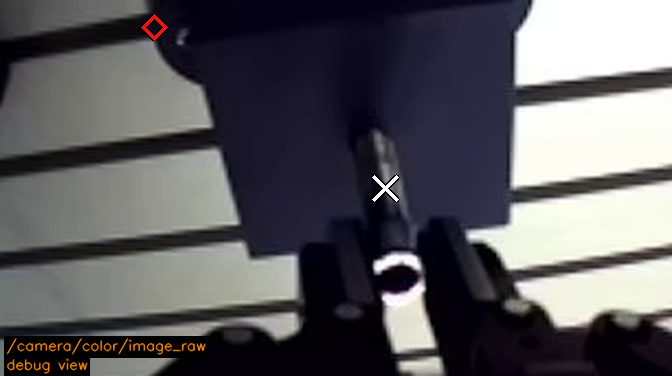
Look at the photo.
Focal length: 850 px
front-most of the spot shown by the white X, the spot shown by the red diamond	the spot shown by the white X
